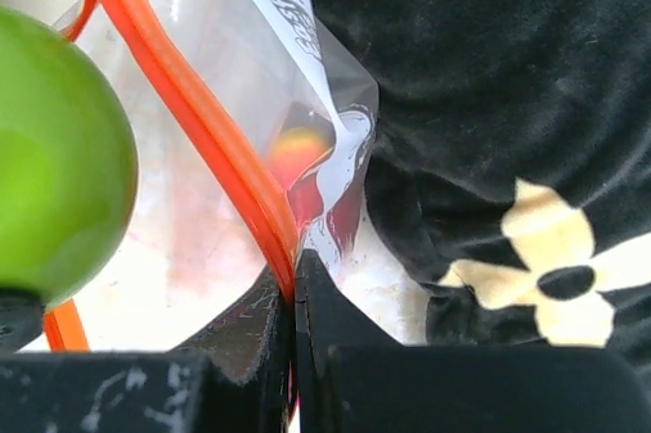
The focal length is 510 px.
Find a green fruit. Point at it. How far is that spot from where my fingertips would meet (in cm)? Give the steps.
Where the fingertips would meet: at (295, 252), depth ~ 14.9 cm
Green fruit: at (18, 157), depth ~ 9.6 cm
Forward = object depth - fingertip depth = 9.6 - 14.9 = -5.3 cm
Right of the fingertips ~ -5.2 cm
Down from the fingertips ~ -2.5 cm
Straight-line distance = sqrt(forward**2 + right**2 + down**2) = sqrt((-5.3)**2 + (-5.2)**2 + (-2.5)**2) = 7.8 cm
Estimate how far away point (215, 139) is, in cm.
10.8
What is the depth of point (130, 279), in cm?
34.9
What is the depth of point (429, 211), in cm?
32.5
